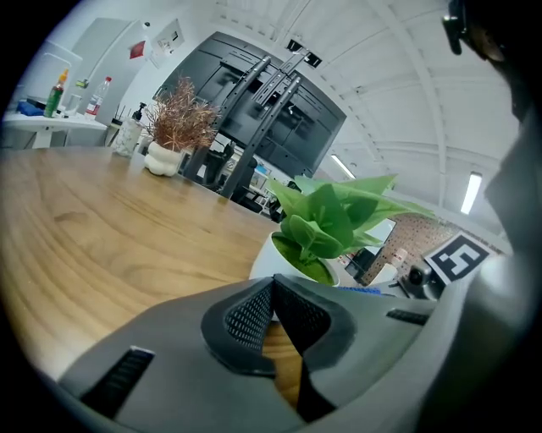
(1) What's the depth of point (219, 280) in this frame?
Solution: Looks like 0.146m.
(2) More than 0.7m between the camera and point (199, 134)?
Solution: nope
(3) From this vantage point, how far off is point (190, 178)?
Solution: Somewhere near 0.563m.
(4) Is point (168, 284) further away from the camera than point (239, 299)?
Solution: yep
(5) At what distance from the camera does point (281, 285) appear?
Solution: Roughly 0.093m.
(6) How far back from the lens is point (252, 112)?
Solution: Estimated at 0.597m.
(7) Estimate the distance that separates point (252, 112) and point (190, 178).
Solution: Somewhere around 0.496m.
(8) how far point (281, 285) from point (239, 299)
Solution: roughly 0.038m
